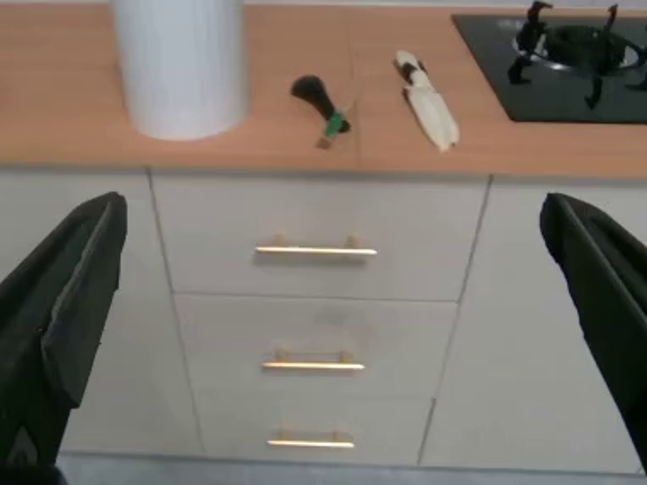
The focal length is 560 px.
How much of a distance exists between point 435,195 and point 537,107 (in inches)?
7.27

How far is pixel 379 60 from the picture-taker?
78.5 cm

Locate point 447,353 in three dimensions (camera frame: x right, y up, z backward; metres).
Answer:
(0.173, -0.156, -0.798)

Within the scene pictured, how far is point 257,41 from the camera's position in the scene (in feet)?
2.76

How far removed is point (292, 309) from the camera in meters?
0.74

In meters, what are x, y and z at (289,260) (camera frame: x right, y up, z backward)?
(-0.042, -0.021, -0.684)

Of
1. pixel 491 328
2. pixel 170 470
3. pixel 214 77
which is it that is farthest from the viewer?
pixel 170 470

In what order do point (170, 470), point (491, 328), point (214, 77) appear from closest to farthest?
point (214, 77), point (491, 328), point (170, 470)

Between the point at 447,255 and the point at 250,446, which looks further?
the point at 250,446

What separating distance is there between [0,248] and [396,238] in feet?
1.62

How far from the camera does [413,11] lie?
3.184ft

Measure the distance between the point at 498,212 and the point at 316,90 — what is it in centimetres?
25.4

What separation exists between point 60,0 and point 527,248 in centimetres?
95.0

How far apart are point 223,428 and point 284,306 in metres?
0.31

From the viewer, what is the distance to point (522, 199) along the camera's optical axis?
24.66 inches

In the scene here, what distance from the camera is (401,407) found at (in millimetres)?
882

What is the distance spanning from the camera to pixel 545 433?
92.8cm

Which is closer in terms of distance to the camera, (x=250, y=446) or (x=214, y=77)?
(x=214, y=77)

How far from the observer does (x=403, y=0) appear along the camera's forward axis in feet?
3.30

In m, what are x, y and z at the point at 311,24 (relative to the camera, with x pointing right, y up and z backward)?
(-0.020, 0.367, -0.918)

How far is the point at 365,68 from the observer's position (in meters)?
0.76

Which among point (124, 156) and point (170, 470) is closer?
point (124, 156)

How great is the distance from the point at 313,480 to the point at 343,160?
27.82 inches
